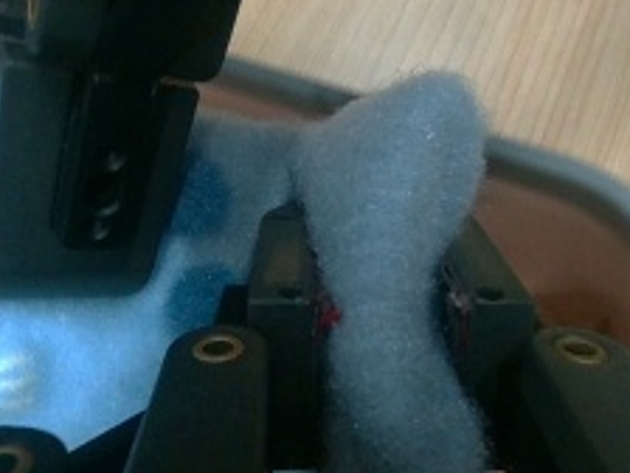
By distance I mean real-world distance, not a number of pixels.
Q1. Give me the direct distance from the spot at (527, 26) to the spot at (589, 460).
A1. 21.0 centimeters.

Q2. camera to the spot at (499, 429) distance pls
A2. 7.7 centimeters.

Q3. Is the spot at (246, 66) nearer to the camera than the spot at (119, 26), or the other way round?
A3. The spot at (119, 26).

Q4. does the spot at (333, 187) exceed 19 centimeters in distance from the camera
Answer yes or no.
A4. No.

Q5. I'd like to know the distance between the spot at (499, 429) and the spot at (268, 223).
A5. 4.3 centimeters.

Q6. Order the spot at (268, 223) and the spot at (589, 460) by distance to the camera: which is closest?
A6. The spot at (589, 460).

Q7. The spot at (527, 26) is less than 10 centimeters from camera, true? Answer yes or no.
A7. No.

